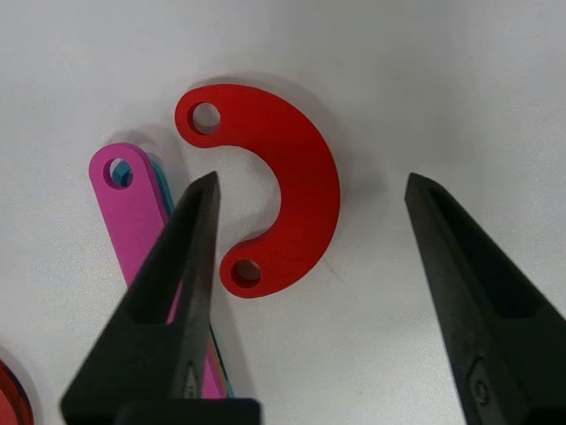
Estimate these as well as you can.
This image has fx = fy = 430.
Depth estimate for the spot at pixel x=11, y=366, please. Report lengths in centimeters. 16.9
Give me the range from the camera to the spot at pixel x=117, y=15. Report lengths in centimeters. 13.0
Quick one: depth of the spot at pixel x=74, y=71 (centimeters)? 13.6
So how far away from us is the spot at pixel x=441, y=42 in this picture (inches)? 4.8
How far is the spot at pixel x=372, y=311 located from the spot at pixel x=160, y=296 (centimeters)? 8.3
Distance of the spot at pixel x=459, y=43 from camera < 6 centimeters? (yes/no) no
